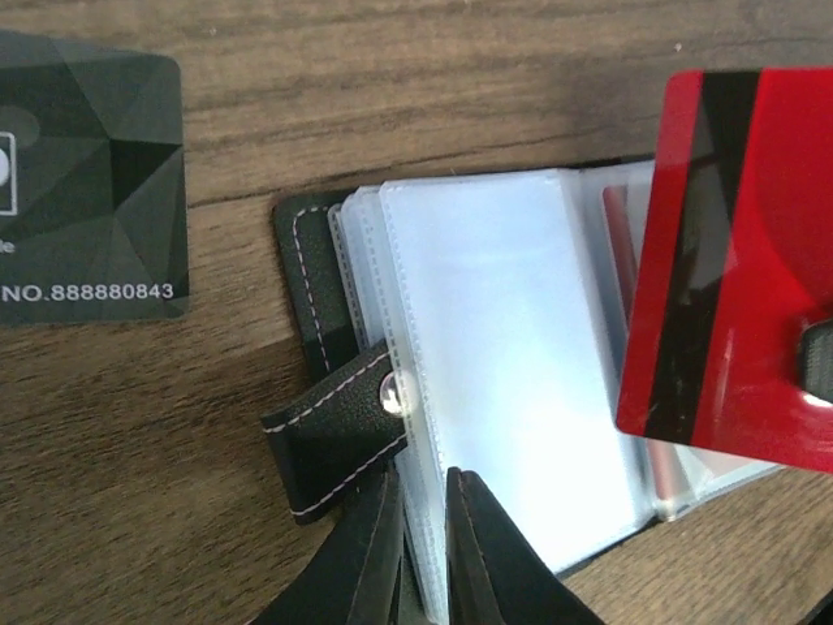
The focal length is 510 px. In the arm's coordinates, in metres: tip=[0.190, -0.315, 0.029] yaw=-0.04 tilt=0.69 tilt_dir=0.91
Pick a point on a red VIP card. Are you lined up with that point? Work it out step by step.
Red VIP card: pixel (736, 267)
Going straight down, the gripper lands at: (402, 490)
Offset right in the image ≈ 0.069 m
Offset up in the image ≈ 0.047 m
Image right, in the arm's axes = (cos(yaw), sin(yaw)) = (cos(-0.04), sin(-0.04)) = (0.999, -0.040)
Image up, in the arm's axes = (-sin(yaw), cos(yaw)) = (0.040, 0.999)
Move = offset right * image right + offset up * image up = 0.069 * (0.999, -0.040) + 0.047 * (0.040, 0.999) = (0.071, 0.044) m
New position = tip + move = (0.190, -0.315) + (0.071, 0.044) = (0.261, -0.271) m
Length of the move = sqrt(0.071^2 + 0.044^2) = 0.084 m
Lined up (within 0.02 m)? 0.084 >= 0.02, so no
